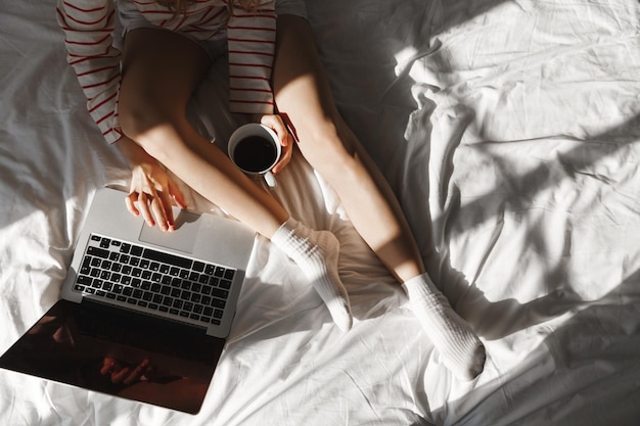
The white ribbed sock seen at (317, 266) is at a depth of 1.58 m.
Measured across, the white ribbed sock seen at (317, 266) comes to 0.07 m.
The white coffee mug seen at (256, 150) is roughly 0.09 m across.
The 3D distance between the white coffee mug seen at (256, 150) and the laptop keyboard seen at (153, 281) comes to 0.30 m.
